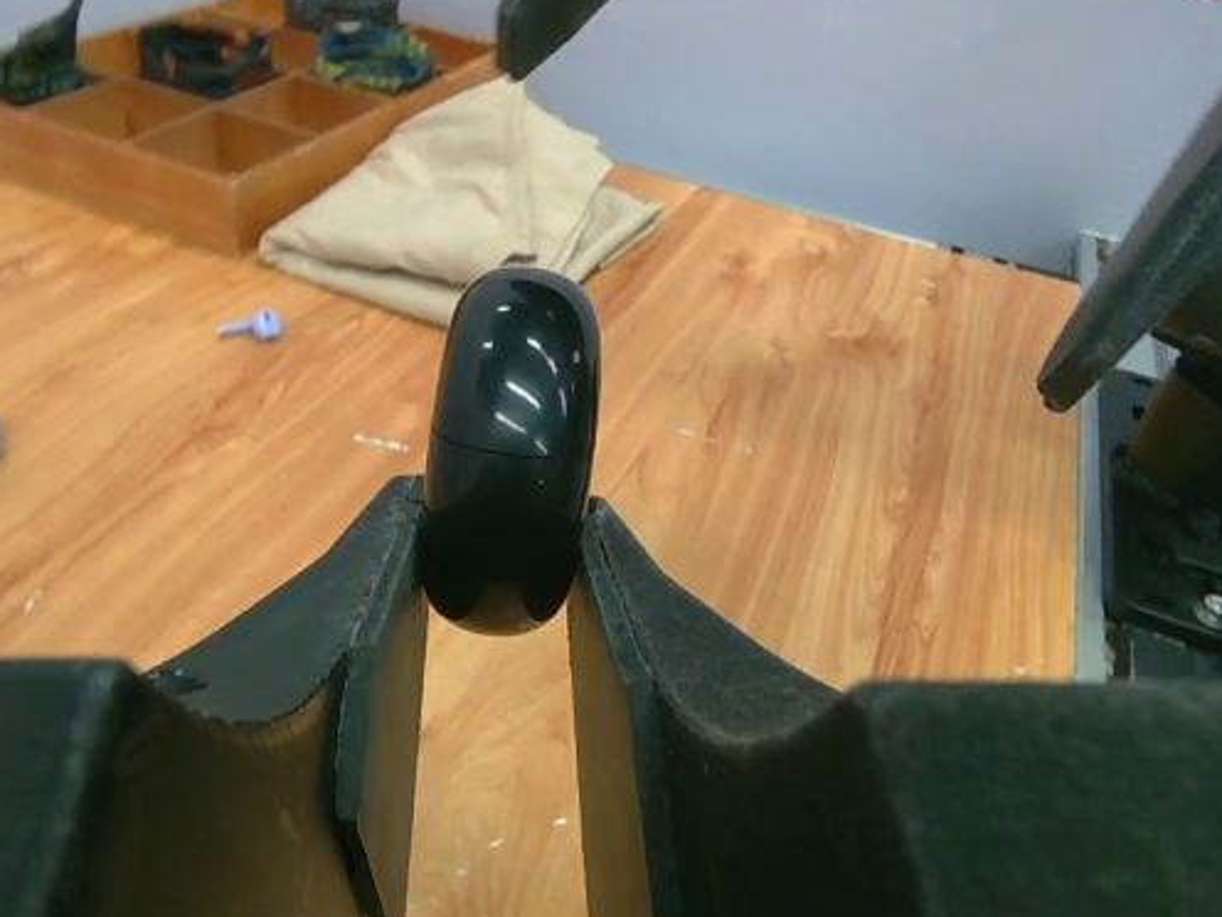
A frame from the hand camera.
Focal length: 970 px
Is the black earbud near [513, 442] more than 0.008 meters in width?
yes
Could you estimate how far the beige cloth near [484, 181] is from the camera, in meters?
0.601
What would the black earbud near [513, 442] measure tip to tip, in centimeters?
4.7
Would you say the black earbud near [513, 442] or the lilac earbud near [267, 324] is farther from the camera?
lilac earbud
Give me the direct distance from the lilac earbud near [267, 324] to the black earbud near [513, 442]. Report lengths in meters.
0.408
